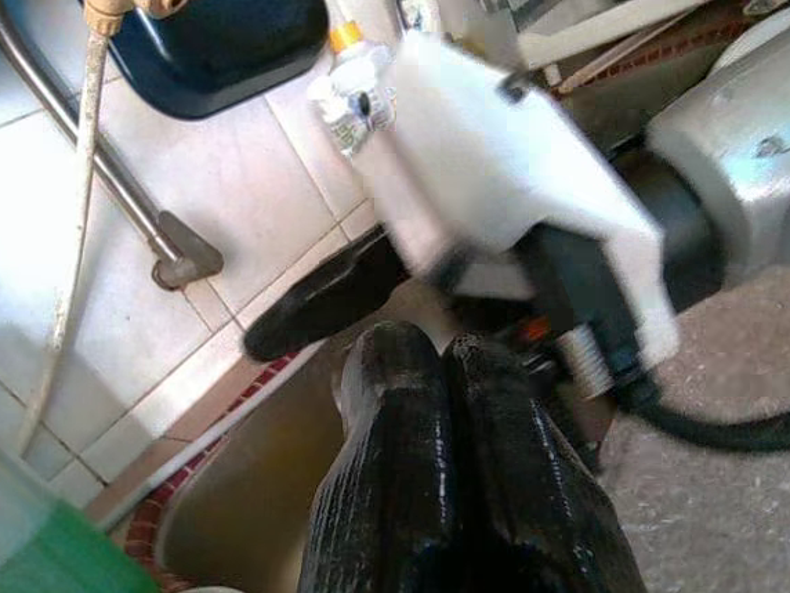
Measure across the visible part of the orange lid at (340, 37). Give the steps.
Physical size ~ 3.9 cm
Opposite edges: (330, 43), (359, 28)
Apparent size = sqrt((359 - 330)**2 + (43 - 28)**2) = 33 px
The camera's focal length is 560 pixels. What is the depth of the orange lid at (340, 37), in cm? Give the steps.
Distance = focal length * physical size / apparent size = 560 * 3.9 / 33 = 66.2 cm
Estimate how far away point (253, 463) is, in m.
0.468
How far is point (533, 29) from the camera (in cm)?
85.9
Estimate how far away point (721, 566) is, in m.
0.197
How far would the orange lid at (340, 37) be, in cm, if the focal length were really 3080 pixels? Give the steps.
Distance = focal length * physical size / apparent size = 3080 * 3.9 / 33 = 364.0 cm
